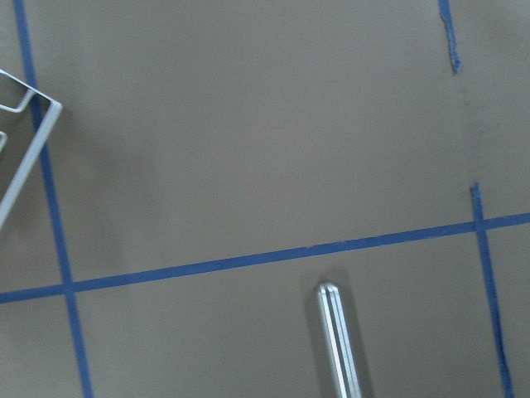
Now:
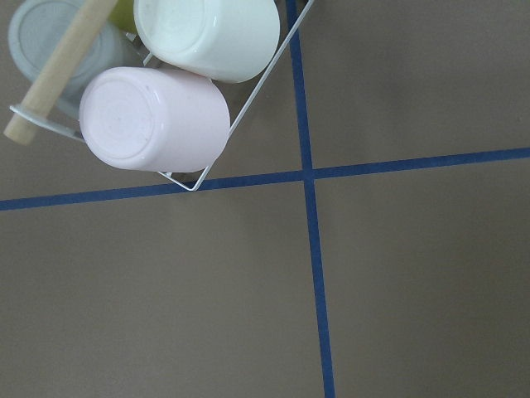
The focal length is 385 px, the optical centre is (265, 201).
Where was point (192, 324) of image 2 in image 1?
out of view
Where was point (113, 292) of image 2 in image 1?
out of view
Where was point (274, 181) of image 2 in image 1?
[35, 296]
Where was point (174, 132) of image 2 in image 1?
out of view
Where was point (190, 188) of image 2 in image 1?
out of view
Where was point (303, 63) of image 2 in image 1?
[56, 176]
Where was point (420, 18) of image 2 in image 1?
[170, 125]
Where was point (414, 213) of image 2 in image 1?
[175, 321]
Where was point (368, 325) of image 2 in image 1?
out of view
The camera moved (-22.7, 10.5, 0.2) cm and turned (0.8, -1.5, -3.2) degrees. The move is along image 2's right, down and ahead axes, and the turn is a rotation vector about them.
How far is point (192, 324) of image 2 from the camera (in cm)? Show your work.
In image 1: out of view, so can't triangulate
Depth by eye ≈ 37.9 cm
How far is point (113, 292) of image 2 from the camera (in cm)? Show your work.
In image 1: out of view, so can't triangulate
Depth by eye ≈ 38.1 cm
